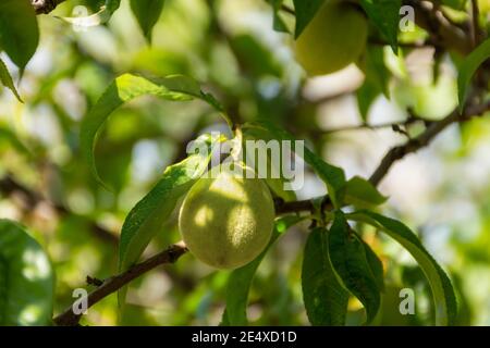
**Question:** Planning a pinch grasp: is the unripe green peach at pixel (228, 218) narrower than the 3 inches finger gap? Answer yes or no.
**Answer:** yes

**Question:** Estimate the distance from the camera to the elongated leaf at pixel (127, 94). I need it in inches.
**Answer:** roughly 28.0 inches

